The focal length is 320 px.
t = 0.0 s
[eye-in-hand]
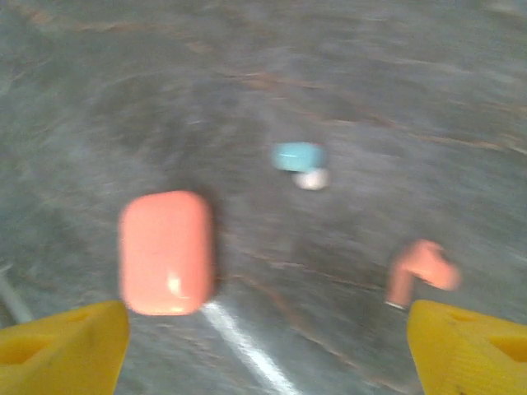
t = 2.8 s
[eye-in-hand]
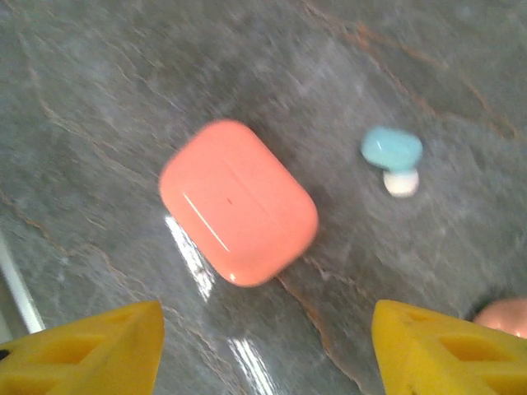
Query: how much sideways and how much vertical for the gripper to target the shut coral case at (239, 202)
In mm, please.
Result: Left: 10 millimetres and up: 20 millimetres.
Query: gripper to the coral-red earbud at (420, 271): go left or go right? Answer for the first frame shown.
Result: Right.
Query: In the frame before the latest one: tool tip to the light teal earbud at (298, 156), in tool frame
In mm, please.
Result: Right: 14 millimetres, up: 22 millimetres and forward: 75 millimetres.
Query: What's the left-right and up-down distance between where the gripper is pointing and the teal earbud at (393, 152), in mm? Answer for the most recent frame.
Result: Right: 44 millimetres and up: 36 millimetres.
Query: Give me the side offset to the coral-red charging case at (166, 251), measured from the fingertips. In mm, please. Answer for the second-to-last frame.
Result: Left: 48 millimetres.
